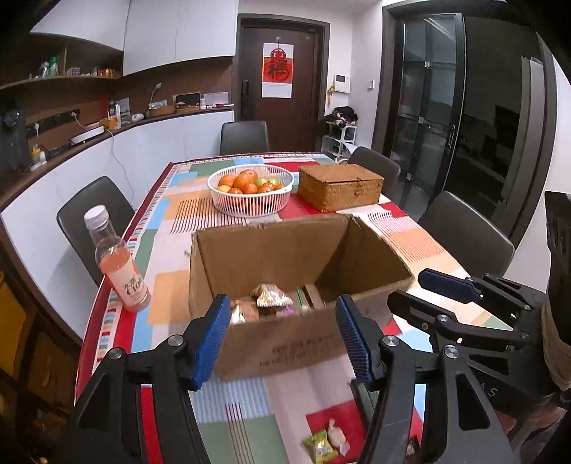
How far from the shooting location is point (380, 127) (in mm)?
1644

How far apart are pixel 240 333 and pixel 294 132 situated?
252.0cm

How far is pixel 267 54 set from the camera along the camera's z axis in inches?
65.06

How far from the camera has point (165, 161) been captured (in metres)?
1.676

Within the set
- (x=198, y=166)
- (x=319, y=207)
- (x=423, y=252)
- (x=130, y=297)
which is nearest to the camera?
(x=130, y=297)

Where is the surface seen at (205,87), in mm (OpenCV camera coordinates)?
(-728, -1469, 1599)

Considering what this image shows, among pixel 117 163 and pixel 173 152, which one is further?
pixel 173 152

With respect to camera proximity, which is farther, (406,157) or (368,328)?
(406,157)

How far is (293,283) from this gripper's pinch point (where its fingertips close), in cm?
23.3

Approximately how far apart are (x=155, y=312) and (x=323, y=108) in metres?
2.394

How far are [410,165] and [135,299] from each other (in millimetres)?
1933

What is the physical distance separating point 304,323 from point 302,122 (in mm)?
2520

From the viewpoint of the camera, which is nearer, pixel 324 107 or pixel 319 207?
pixel 319 207

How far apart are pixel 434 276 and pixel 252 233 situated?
0.710 feet

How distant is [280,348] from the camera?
0.202 m

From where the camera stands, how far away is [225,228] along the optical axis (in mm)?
272

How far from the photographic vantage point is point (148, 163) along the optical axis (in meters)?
1.620

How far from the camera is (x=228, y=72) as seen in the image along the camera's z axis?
1572 mm

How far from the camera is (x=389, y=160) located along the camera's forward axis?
0.789 m

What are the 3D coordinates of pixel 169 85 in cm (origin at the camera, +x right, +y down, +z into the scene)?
(-107.2, -148.2, 147.1)

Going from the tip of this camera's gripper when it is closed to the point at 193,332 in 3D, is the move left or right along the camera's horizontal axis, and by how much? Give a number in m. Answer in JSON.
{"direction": "left", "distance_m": 0.038}

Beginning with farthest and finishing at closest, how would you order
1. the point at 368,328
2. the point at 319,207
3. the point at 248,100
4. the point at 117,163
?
1. the point at 248,100
2. the point at 117,163
3. the point at 319,207
4. the point at 368,328

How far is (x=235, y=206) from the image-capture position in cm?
54.8

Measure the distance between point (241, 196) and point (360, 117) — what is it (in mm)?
1979

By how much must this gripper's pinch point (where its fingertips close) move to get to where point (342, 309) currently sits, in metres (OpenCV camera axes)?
(0.031, 0.000, -0.025)

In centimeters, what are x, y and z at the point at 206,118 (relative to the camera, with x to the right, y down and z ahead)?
(-65.1, -105.3, 157.0)

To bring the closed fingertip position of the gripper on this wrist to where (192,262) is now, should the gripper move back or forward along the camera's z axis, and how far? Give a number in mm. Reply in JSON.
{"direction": "forward", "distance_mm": 86}
